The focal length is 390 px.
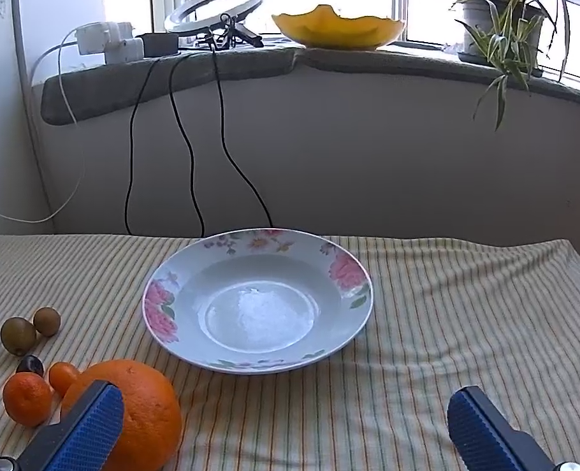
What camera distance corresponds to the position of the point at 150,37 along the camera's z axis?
529 mm

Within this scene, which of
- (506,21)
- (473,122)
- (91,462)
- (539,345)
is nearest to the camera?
(91,462)

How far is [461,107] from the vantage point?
0.484 meters

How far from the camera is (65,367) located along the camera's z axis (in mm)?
236

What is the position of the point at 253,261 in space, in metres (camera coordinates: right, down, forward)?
(-0.033, 0.023, 0.355)

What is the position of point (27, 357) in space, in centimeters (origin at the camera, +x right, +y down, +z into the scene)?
(-20.2, 8.8, 24.1)

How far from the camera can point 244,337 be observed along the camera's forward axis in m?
0.286

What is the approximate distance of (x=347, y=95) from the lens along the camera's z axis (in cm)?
49.6

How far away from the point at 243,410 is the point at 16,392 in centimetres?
15.4

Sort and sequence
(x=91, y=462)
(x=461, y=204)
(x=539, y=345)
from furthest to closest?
(x=461, y=204)
(x=539, y=345)
(x=91, y=462)

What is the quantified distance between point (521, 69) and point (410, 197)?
25.4 centimetres

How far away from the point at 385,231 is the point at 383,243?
189mm

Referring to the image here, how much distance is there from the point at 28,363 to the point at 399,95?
51.0 cm

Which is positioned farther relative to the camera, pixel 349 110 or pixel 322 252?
pixel 349 110

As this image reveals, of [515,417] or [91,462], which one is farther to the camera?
[515,417]

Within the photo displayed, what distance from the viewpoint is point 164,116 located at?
515 millimetres

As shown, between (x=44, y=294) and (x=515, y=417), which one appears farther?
(x=44, y=294)

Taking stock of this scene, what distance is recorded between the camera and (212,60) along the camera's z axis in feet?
1.604

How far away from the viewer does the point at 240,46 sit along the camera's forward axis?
64.0 cm

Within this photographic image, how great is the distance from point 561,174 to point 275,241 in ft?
1.554

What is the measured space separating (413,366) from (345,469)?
0.314 feet

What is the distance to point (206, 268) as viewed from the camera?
34.1 cm

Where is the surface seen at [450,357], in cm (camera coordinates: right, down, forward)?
(12.1, 8.9, 26.7)
